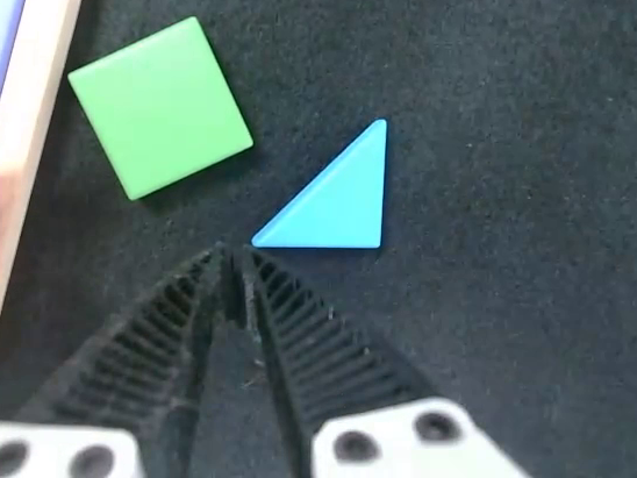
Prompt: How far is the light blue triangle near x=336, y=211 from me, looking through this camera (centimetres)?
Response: I'd estimate 13.8 centimetres.

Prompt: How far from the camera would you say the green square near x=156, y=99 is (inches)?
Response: I'd estimate 5.2 inches.

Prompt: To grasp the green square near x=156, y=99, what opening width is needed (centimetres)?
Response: Probably around 3.5 centimetres.

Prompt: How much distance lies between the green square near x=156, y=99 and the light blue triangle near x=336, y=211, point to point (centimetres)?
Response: Just about 5.4 centimetres.

